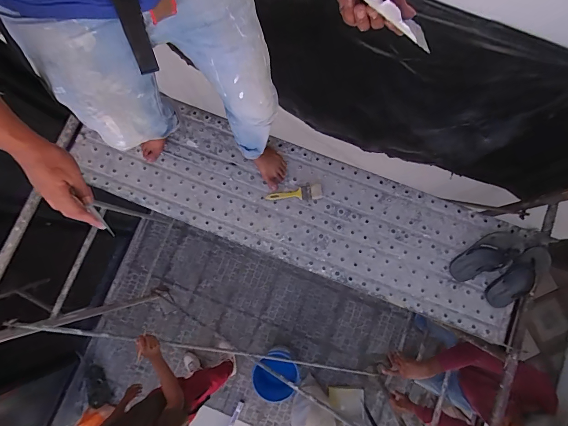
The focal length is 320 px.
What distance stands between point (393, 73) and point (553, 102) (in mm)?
468

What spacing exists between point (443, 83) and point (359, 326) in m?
2.161

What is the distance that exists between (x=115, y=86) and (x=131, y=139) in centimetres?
16.5

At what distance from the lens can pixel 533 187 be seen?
127.6 centimetres

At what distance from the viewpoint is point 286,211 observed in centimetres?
116.9

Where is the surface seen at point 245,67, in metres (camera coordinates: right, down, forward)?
(-0.073, -0.283, 0.639)

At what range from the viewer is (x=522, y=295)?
1025 mm

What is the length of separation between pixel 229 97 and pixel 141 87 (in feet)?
0.561

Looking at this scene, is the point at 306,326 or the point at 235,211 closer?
the point at 235,211

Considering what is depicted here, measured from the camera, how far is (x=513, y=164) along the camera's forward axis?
131.0 cm

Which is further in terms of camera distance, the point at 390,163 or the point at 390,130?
the point at 390,163

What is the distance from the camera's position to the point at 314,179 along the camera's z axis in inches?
46.56

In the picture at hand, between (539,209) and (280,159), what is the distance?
1.039 metres

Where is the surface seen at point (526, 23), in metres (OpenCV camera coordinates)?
(0.999, -0.778, 1.244)

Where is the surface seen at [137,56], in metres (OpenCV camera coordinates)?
(-0.234, -0.252, 0.543)

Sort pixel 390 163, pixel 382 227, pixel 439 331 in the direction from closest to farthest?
pixel 382 227 → pixel 390 163 → pixel 439 331

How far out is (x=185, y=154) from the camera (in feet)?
4.056

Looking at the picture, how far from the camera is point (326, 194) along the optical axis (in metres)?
1.169

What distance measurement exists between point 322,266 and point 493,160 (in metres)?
0.979

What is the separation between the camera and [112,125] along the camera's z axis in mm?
703

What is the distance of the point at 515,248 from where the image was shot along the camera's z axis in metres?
1.060

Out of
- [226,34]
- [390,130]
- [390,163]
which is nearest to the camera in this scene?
[226,34]

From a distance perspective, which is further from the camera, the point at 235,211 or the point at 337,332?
the point at 337,332
